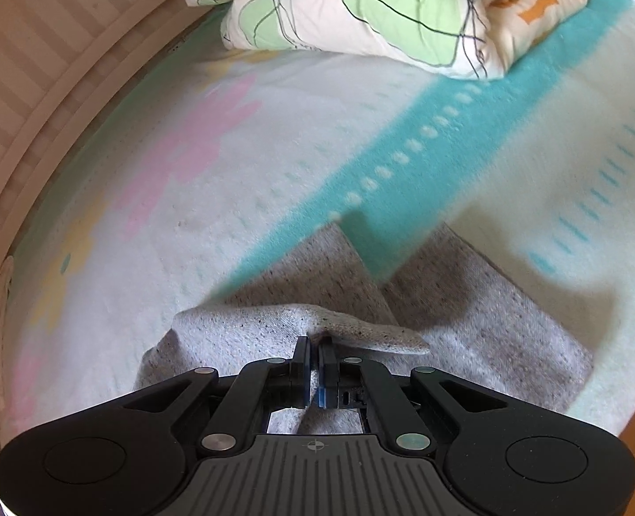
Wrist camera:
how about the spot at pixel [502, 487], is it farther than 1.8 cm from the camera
Yes
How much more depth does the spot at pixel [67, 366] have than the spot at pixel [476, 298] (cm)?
20.4
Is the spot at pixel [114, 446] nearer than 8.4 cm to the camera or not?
Yes
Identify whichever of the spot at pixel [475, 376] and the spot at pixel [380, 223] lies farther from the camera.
spot at pixel [380, 223]
